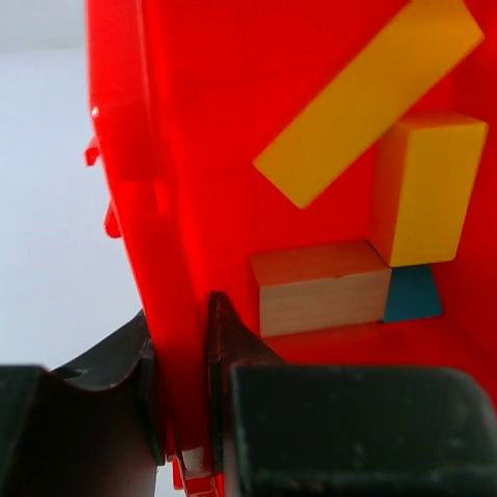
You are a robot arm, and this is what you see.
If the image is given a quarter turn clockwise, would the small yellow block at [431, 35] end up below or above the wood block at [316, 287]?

below

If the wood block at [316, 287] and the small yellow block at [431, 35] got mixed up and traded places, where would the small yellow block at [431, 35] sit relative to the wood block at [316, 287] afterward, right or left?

left

